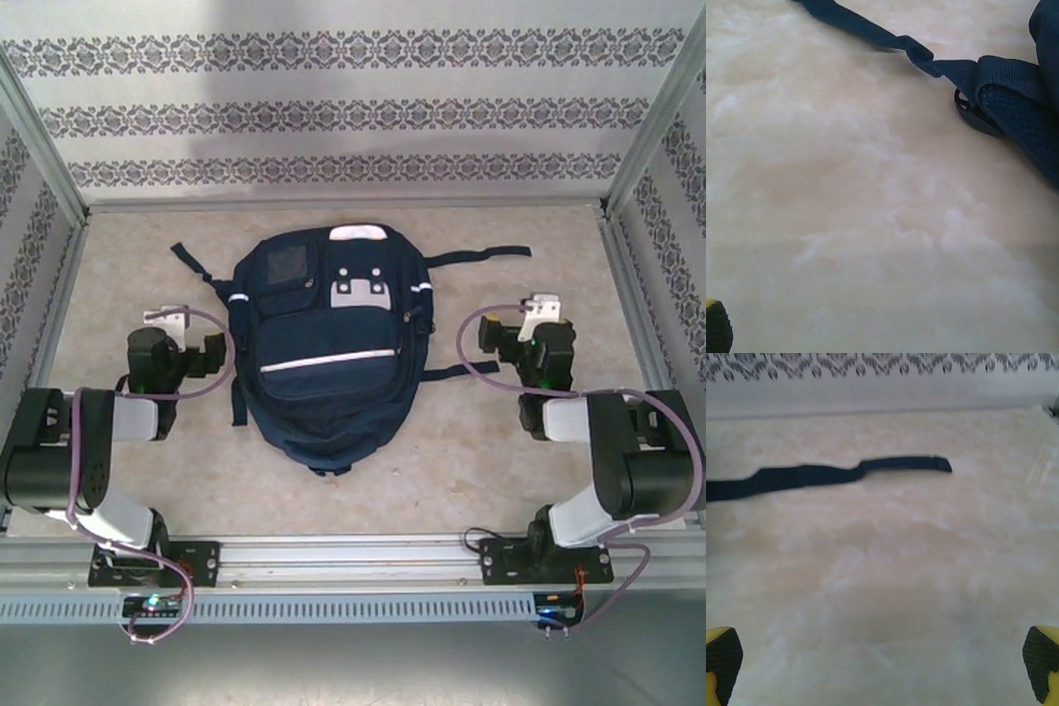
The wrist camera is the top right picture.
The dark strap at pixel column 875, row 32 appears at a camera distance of 24.9cm.
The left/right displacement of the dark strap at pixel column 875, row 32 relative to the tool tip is 2.9cm to the left.
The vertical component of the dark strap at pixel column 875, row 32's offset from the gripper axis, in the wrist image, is 4.7cm up.
